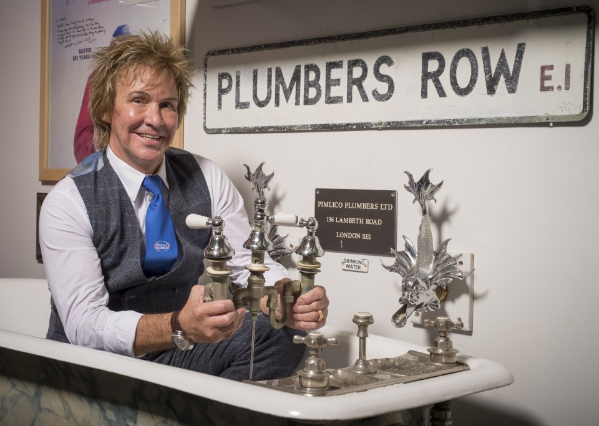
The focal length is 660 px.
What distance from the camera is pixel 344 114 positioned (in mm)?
1625

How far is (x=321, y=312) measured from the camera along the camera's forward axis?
1.32 metres

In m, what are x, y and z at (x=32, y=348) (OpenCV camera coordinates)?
(-0.52, 0.26, 1.27)

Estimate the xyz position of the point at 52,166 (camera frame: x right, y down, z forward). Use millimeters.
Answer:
(-875, -164, 2324)

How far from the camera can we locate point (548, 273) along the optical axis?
135cm

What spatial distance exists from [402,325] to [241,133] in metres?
0.74

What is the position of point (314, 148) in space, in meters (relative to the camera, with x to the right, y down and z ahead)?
(0.04, -0.17, 1.70)

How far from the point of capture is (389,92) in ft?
5.07

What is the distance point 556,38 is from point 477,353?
685mm

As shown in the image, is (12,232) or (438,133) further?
(12,232)

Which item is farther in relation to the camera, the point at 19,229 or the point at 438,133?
the point at 19,229

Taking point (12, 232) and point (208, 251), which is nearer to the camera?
point (208, 251)

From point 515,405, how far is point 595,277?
1.07 feet

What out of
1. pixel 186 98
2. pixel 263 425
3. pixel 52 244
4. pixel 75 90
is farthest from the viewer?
pixel 75 90

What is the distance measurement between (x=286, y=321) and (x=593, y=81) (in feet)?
2.51

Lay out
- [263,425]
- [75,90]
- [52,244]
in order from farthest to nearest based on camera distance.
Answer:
[75,90]
[52,244]
[263,425]

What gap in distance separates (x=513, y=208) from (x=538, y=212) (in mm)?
51

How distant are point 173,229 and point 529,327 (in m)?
0.83

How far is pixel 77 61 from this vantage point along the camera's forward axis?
2.26 m

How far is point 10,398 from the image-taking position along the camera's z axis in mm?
1385

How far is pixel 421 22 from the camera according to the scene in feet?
4.94

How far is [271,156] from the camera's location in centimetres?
178

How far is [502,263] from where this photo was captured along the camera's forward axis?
1404 mm
